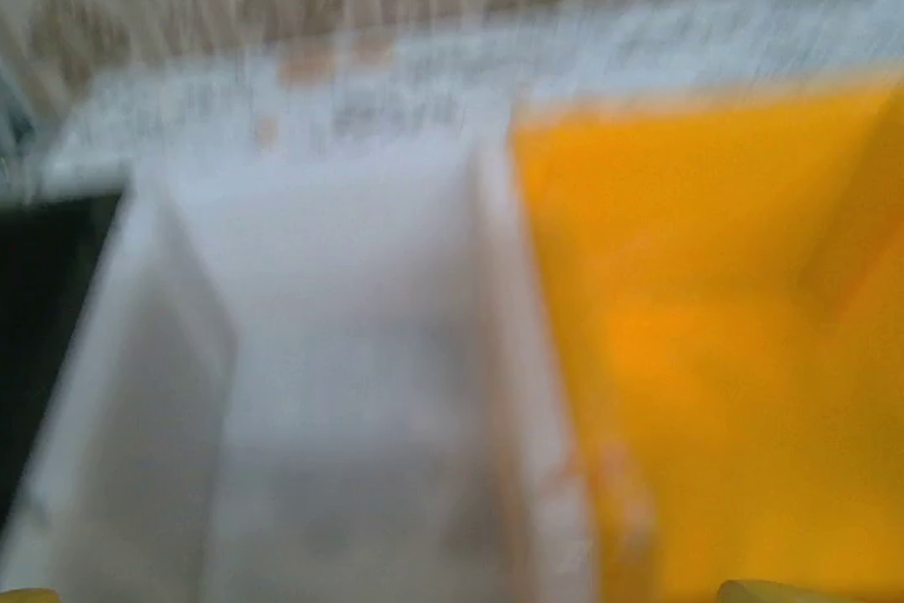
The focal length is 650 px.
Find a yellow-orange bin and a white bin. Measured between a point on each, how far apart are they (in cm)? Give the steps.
Yellow-orange bin: pixel (721, 234), depth ≈ 22.5 cm
White bin: pixel (314, 563), depth ≈ 20.7 cm
Difference across the image ≈ 17.7 cm
Depth difference = 22.5 - 20.7 = 1.8 cm
Straight-line distance = sqrt(difference across the image^2 + depth difference^2) = sqrt(17.7^2 + 1.8^2) = 17.8 cm
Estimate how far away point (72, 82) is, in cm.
44.1
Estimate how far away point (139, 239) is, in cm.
20.2
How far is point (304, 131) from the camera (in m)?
0.355
